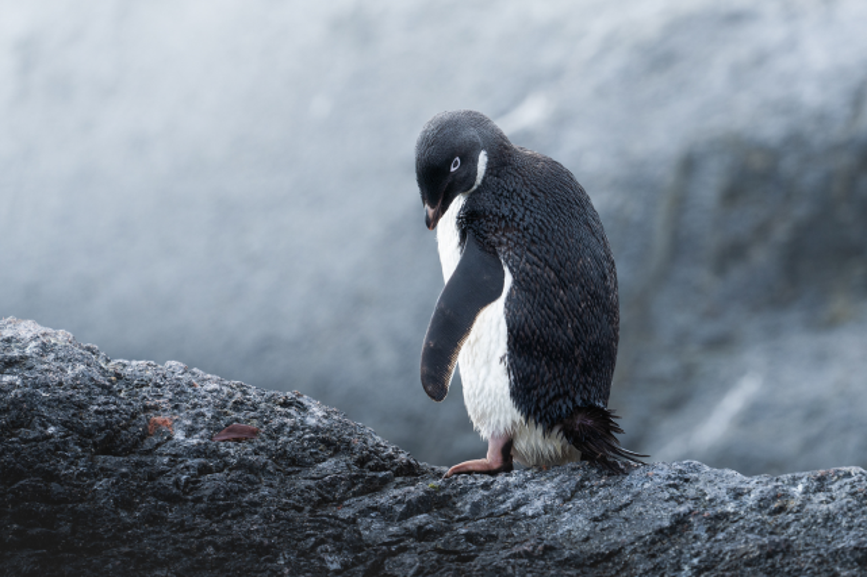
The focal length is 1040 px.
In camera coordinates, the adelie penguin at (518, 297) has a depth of 1.32 metres.
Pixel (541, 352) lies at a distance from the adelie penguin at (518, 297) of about 0.07 metres.
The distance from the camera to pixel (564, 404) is 1.32 metres.
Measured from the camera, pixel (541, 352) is 1.32 metres away.
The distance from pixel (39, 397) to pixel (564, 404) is 0.64 metres.
